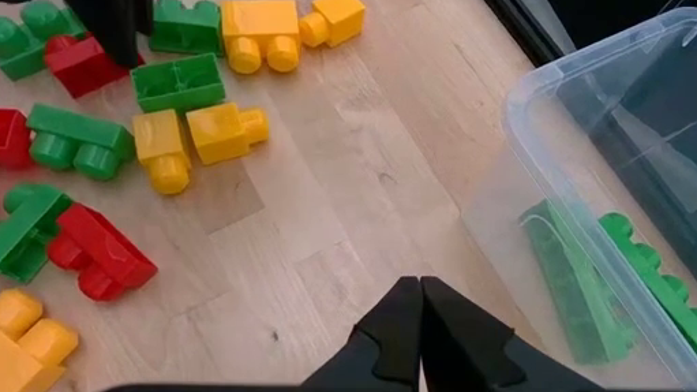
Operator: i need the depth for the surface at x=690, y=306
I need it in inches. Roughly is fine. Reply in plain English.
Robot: From the viewpoint of this photo, the surface at x=690, y=306 is 13 in away.
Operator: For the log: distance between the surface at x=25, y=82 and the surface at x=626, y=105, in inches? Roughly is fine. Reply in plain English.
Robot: The distance separating the surface at x=25, y=82 and the surface at x=626, y=105 is roughly 19 in.
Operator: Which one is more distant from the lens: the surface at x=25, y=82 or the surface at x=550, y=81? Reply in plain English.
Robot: Of the surface at x=25, y=82 and the surface at x=550, y=81, the camera is farther from the surface at x=25, y=82.
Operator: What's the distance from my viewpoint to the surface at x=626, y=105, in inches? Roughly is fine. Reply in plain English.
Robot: From the lens, the surface at x=626, y=105 is about 13 in away.
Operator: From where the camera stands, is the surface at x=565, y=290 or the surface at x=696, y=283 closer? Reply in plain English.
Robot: In the depth comparison of the surface at x=565, y=290 and the surface at x=696, y=283, the closer one is the surface at x=565, y=290.
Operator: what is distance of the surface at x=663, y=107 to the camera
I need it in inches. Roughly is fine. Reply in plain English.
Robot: The camera is separated from the surface at x=663, y=107 by 12 in.
